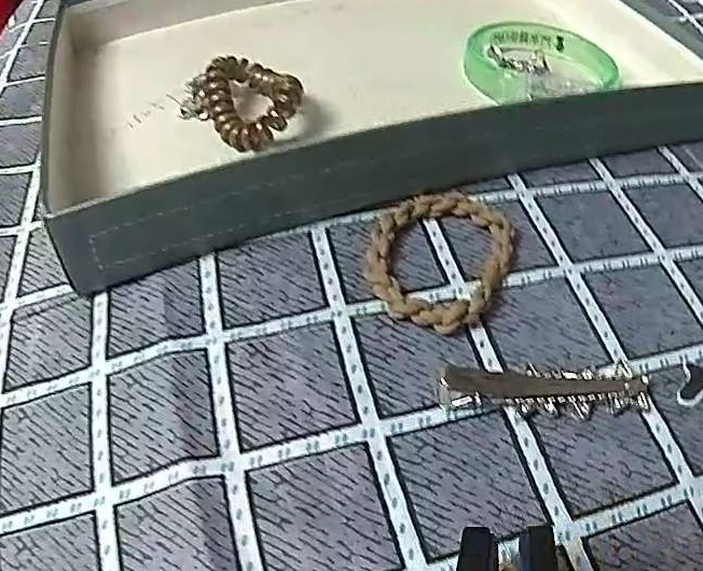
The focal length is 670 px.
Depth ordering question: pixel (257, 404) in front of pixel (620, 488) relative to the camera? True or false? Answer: False
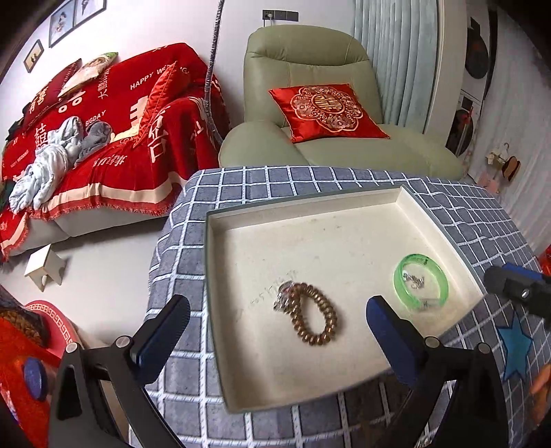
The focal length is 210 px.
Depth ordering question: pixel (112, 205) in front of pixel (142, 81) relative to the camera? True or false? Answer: True
